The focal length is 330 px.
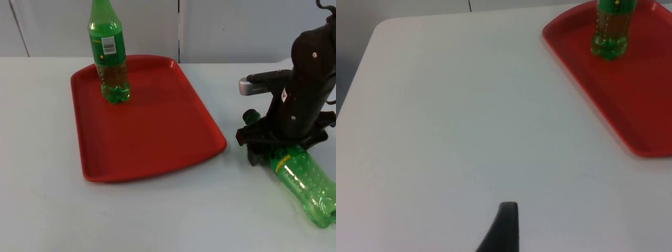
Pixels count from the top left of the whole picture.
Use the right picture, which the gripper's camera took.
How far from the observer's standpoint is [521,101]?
55.1cm

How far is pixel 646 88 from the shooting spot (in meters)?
0.547

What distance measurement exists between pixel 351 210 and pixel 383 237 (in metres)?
0.065

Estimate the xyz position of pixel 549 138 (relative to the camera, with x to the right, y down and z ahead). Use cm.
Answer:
(6.8, 1.9, 49.5)

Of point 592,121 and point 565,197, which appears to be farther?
point 592,121

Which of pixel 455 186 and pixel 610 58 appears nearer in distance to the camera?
pixel 455 186

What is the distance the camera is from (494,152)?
0.487 metres

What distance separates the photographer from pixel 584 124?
507 millimetres

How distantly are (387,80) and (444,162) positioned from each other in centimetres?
23.1

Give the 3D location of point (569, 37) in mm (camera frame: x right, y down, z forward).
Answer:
(127, -173, 656)

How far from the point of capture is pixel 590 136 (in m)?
0.492

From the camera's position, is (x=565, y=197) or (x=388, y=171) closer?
(x=565, y=197)

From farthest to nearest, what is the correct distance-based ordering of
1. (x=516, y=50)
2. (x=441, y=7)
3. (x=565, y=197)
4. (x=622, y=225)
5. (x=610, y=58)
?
(x=441, y=7) > (x=516, y=50) > (x=610, y=58) > (x=565, y=197) > (x=622, y=225)

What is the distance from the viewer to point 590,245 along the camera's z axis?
38.7 centimetres

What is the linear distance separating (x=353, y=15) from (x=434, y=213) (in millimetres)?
539

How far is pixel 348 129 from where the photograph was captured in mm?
543

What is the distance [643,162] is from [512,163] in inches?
7.00

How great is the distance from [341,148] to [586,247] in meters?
0.385

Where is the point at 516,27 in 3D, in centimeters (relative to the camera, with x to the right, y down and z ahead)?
(2.6, -20.5, 69.7)

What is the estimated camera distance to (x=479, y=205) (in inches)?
17.00

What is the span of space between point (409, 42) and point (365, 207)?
371 mm

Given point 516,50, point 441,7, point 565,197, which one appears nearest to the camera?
point 565,197

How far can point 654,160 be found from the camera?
45.6cm
